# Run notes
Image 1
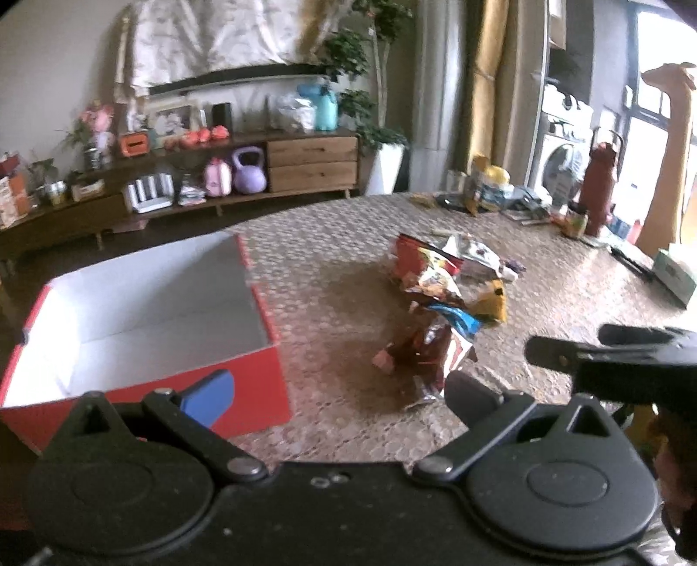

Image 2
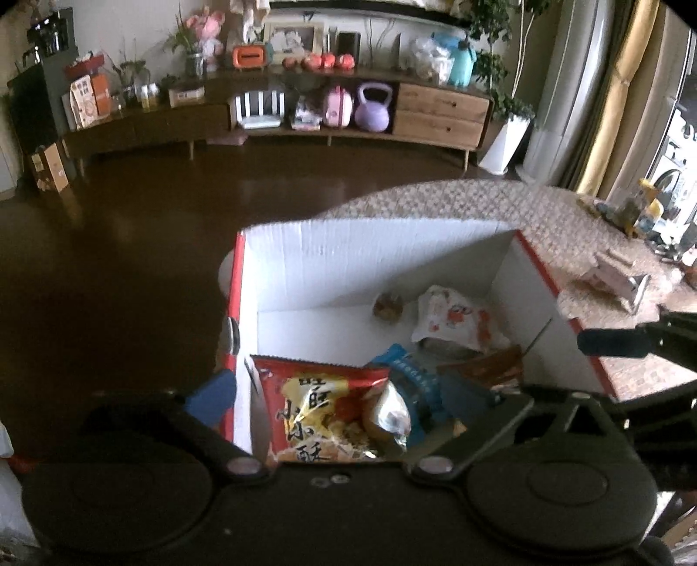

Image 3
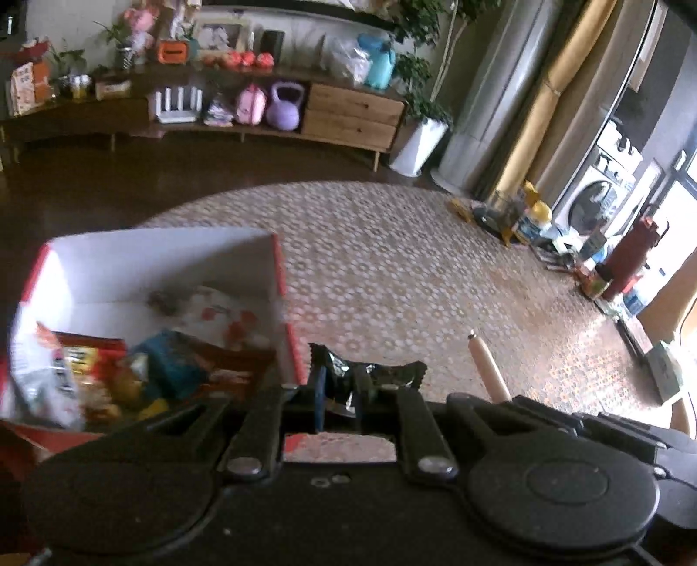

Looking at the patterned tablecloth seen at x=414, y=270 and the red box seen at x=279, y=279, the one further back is the patterned tablecloth.
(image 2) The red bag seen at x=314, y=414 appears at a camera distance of 219 mm.
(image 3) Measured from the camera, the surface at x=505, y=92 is 1340 mm away.
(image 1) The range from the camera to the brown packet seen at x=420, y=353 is 316 mm.
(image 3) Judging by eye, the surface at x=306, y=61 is 1493 mm from the camera.
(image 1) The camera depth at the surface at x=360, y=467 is 62 mm.
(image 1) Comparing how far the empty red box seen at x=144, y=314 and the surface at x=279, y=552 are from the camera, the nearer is the surface at x=279, y=552.
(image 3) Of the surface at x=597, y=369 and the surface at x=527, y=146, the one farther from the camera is the surface at x=527, y=146.
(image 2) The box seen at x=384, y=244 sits 297 mm from the camera.
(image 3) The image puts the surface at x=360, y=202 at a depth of 619 mm.
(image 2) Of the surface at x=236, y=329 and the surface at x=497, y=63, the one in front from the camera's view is the surface at x=236, y=329.
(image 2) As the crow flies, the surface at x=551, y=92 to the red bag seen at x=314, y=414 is 2024 mm.
